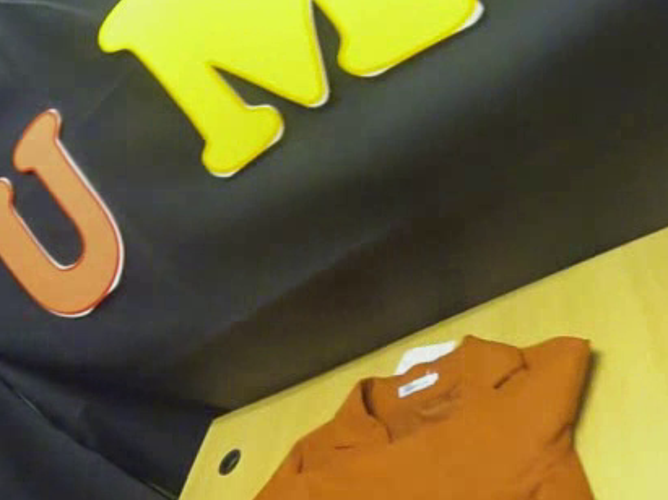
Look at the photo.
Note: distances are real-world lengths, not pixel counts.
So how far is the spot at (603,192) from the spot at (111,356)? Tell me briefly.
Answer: Close to 82.2cm.
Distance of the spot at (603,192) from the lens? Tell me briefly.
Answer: The depth is 56.1cm.
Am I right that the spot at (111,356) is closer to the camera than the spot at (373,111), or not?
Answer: no
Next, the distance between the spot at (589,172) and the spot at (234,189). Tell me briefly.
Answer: Around 41.7cm, point to point.
